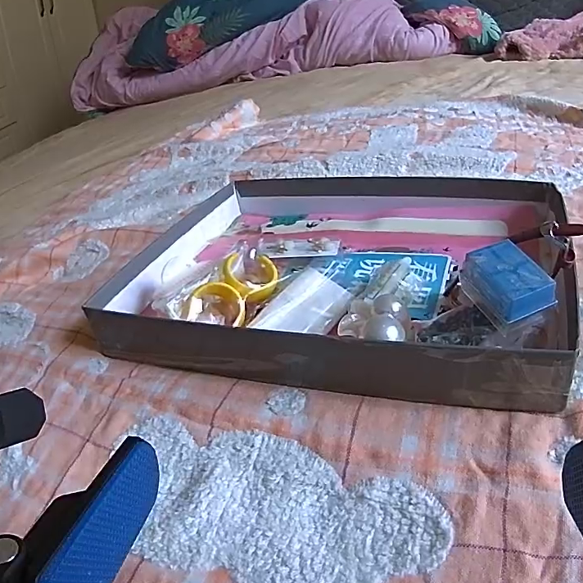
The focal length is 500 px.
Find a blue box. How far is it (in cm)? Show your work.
Location: (508, 286)
Endpoints: (481, 309), (532, 258)
Size in pixels = sqrt((532 - 481)^2 + (309 - 258)^2) = 72 px
Physical size: about 3.6 cm
Depth = focal length * physical size / size in pixels = 500 * 3.6 / 72 = 25.0 cm
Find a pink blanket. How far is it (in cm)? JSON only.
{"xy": [362, 28], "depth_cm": 139.7}
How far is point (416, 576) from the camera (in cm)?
18.1
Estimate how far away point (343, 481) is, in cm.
22.7
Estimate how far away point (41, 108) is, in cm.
215.2
